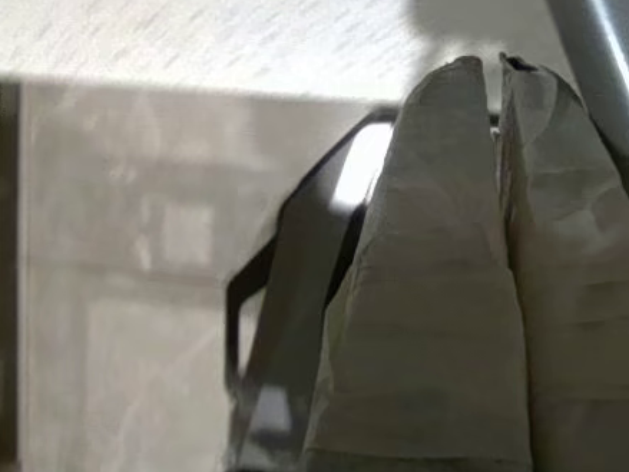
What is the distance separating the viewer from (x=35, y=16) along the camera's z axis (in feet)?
1.424

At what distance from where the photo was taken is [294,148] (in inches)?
46.40

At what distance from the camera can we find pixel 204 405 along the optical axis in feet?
4.274

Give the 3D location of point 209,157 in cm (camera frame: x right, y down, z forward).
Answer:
(-13.5, -10.4, 121.5)

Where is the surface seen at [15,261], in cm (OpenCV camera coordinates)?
(-41.1, 3.3, 132.7)

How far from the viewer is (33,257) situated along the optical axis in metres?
1.325

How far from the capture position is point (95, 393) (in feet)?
4.423

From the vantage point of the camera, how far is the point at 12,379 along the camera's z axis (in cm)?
135.2

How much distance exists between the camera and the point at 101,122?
124.9cm

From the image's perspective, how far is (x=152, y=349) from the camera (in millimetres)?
1305

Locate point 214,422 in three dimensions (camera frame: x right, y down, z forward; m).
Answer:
(-0.135, 0.252, 1.309)

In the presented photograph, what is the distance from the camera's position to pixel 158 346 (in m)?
1.301
